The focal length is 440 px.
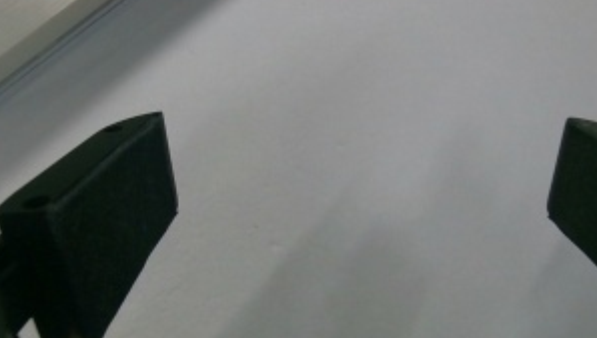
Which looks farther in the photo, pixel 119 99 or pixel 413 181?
pixel 119 99

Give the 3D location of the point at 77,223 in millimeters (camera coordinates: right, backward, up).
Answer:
(-35, -71, -8)

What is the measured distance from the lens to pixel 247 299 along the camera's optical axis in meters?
0.139

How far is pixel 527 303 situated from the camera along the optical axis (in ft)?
0.403

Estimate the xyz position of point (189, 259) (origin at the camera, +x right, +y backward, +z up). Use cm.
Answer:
(-3.6, -14.9, -3.0)

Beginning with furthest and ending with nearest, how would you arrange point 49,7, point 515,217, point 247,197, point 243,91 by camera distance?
point 49,7, point 243,91, point 247,197, point 515,217

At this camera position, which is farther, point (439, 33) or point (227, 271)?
point (439, 33)

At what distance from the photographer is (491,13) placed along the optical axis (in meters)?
0.173

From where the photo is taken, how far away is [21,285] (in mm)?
70

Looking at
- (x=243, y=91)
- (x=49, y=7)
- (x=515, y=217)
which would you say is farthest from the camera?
(x=49, y=7)

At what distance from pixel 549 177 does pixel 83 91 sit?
0.187 meters

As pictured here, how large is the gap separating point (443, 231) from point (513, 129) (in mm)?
47

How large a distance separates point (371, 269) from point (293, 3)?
0.408 ft

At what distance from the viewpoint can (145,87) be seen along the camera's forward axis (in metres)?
0.187

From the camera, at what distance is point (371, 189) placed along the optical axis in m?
0.148

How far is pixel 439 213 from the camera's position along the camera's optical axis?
0.140 m

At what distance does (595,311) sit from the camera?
0.389 feet

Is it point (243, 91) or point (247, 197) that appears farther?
point (243, 91)

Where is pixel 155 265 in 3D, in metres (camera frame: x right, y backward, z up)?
(-0.047, -0.150, -0.032)

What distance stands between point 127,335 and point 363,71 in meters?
0.124

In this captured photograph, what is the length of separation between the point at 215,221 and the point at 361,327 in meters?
0.060

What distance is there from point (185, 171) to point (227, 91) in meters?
0.037

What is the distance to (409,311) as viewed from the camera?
5.06 inches
